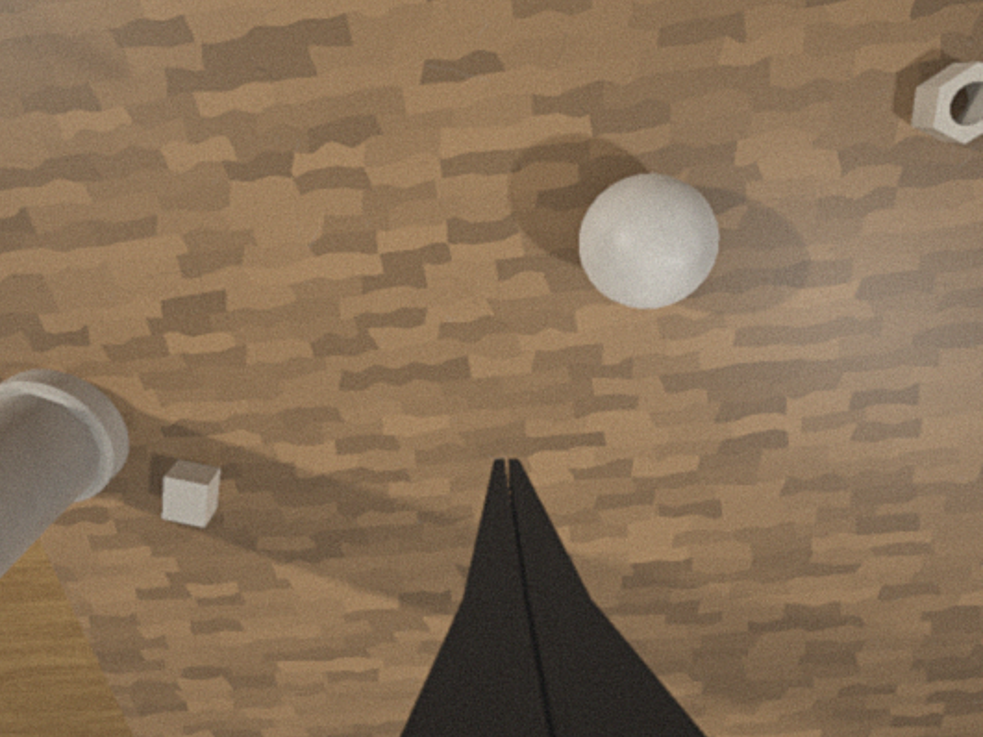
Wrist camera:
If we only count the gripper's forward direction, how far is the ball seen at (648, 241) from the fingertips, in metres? 0.142 m
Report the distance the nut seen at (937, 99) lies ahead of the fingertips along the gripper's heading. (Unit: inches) 7.2 in
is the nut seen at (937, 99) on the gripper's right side yes
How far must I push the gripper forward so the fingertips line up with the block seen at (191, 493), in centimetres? 20.2 cm
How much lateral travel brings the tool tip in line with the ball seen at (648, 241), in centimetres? right 7.3 cm
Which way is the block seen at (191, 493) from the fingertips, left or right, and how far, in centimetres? left 18.5 cm
